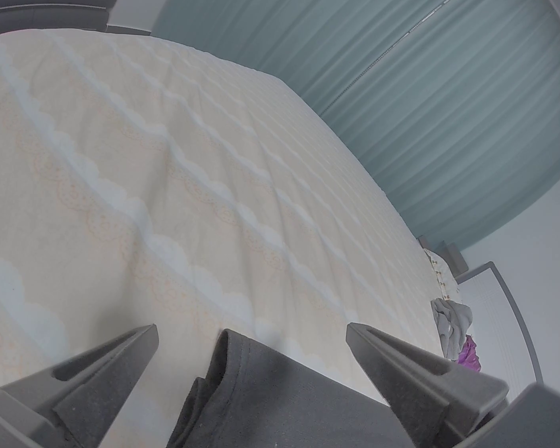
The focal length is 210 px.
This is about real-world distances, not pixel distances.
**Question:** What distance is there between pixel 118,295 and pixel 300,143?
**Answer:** 0.433 metres

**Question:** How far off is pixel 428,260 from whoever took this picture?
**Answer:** 1.298 metres

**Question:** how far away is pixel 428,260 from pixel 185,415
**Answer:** 1.657 metres

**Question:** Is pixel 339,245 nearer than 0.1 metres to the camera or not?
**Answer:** nope

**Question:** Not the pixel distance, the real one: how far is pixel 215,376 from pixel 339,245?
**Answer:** 0.236 metres

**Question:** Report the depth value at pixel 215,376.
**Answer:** 0.087 metres

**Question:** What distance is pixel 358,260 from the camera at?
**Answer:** 0.308 metres

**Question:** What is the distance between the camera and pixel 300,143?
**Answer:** 0.435 metres

